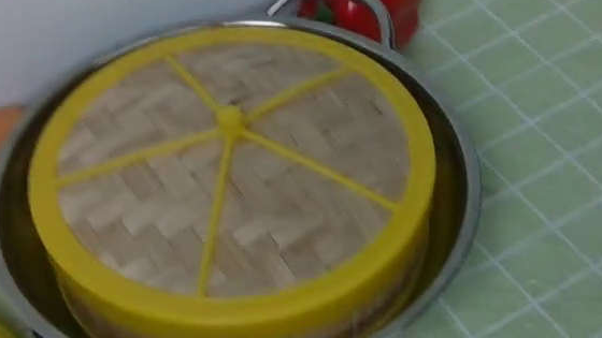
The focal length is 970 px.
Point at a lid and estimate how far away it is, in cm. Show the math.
Position in the image: (231, 174)
Edges: (29, 192), (434, 177)
Size in the image = sqrt((434 - 29)^2 + (192 - 177)^2) = 405 px
Real size ≈ 19.8 cm
Distance = focal length * real size / size in the image = 970 * 19.8 / 405 = 47.4 cm
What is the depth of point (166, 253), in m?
0.456
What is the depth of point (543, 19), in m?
0.709
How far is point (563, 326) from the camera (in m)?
0.549
